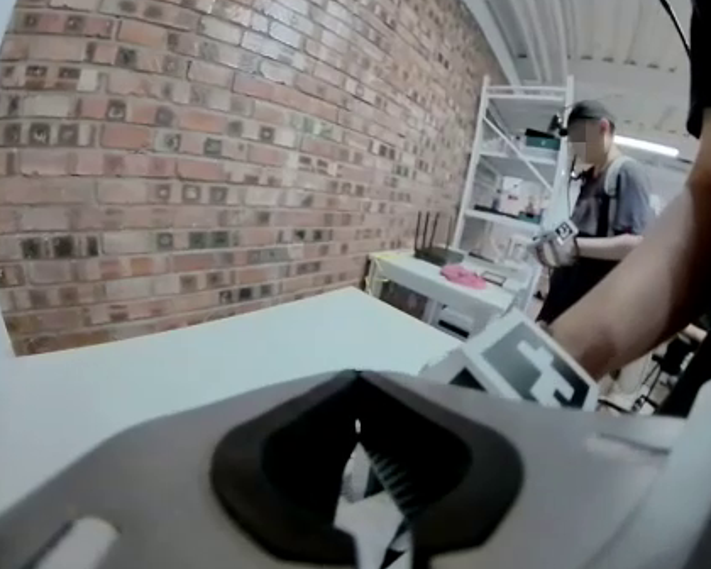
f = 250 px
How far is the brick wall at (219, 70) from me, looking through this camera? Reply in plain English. The camera depth at the brick wall at (219, 70) is 17.9 inches.
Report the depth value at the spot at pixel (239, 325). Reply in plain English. Measured from the camera, the spot at pixel (239, 325) is 18.7 inches away.
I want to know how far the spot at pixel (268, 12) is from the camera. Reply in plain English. Measured from the camera, the spot at pixel (268, 12) is 17.7 inches away.
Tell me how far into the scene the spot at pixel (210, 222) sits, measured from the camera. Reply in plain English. In camera coordinates, the spot at pixel (210, 222) has a depth of 24.1 inches.
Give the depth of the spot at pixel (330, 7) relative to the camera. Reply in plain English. The camera is separated from the spot at pixel (330, 7) by 21.7 inches.
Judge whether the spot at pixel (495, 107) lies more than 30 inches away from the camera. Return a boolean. True
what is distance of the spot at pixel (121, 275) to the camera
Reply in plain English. The distance from the camera to the spot at pixel (121, 275) is 19.4 inches.
